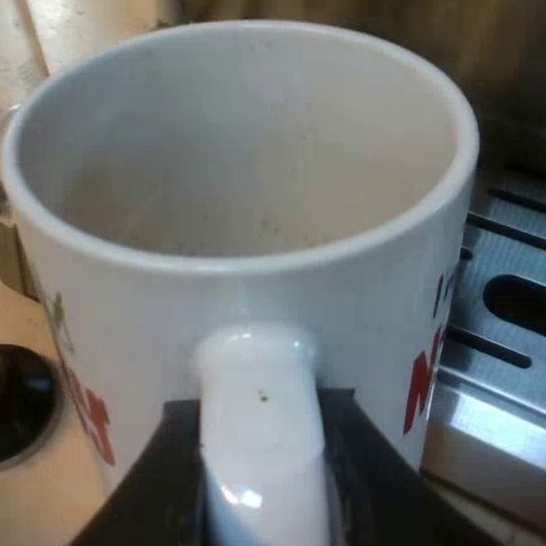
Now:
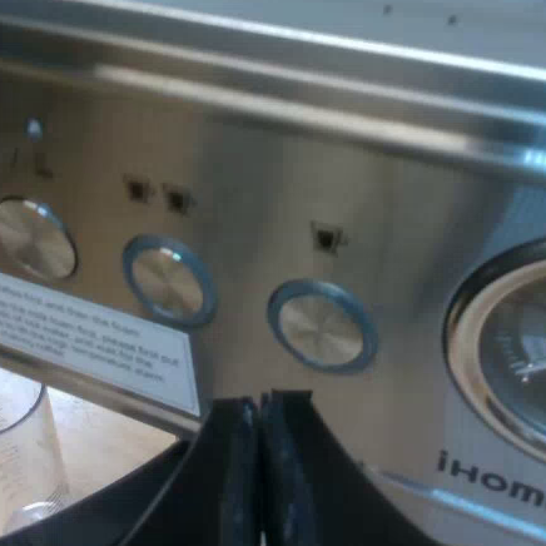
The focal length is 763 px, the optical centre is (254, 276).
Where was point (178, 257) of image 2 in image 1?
out of view
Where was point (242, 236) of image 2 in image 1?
out of view
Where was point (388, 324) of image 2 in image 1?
out of view
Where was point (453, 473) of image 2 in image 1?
out of view
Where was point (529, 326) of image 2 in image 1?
out of view
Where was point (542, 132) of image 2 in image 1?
out of view
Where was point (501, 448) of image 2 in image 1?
out of view
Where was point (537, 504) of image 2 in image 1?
out of view
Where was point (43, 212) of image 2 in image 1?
out of view
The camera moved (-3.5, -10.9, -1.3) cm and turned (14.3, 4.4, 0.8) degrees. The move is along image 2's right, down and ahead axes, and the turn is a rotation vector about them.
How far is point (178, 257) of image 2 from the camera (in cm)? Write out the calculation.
Same point in image 1: out of view, so can't triangulate
Depth ~ 13.6 cm
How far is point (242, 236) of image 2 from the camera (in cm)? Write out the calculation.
Same point in image 1: out of view, so can't triangulate
Depth ~ 12.6 cm
